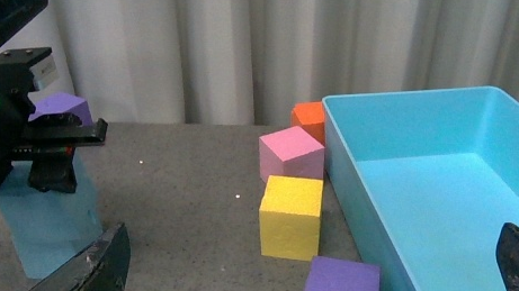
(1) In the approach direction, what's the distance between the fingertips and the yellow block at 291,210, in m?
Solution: 0.258m forward.
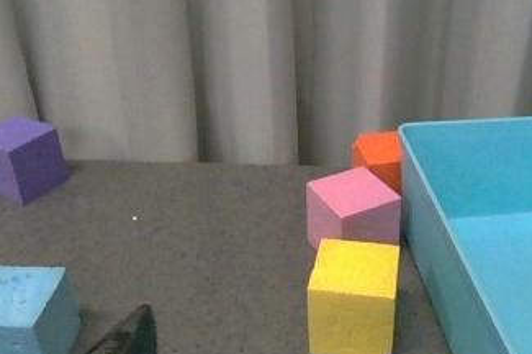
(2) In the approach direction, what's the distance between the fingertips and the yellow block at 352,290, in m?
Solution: 0.258m forward.
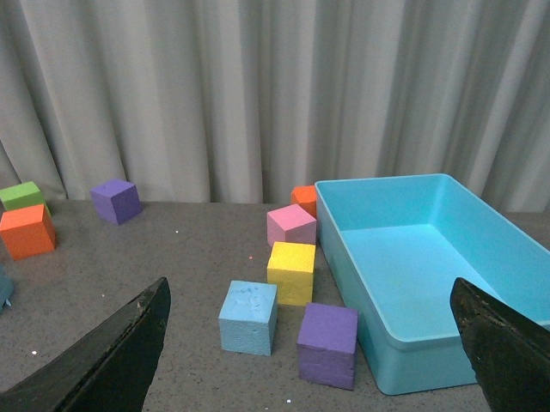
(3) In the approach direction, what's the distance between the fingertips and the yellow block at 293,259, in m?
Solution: 0.281m forward.
